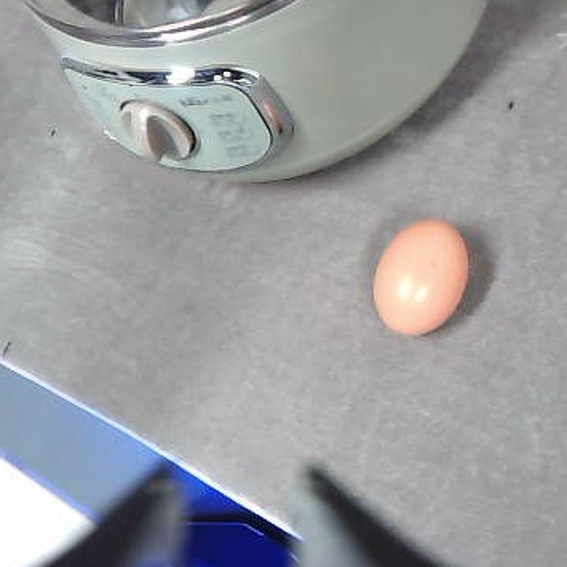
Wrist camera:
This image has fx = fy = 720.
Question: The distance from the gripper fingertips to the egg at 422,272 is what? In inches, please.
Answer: 9.2in from the fingertips.

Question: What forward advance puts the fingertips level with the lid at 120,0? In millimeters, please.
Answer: I'd say 389mm.

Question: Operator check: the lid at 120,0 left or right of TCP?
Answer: From what I can see, left.

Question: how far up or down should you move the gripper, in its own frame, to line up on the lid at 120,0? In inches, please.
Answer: It's 4.2in up in the gripper's frame.

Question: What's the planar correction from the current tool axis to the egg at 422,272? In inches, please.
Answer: Move 3.5in right and 0.9in down.

